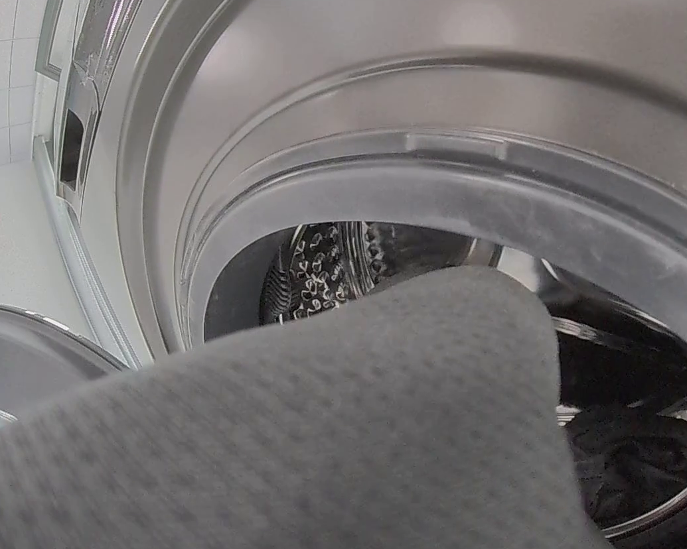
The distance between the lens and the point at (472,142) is 0.064 meters.
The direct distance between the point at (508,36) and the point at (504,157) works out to 0.025 meters.
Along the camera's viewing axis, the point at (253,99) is 0.101 meters out.
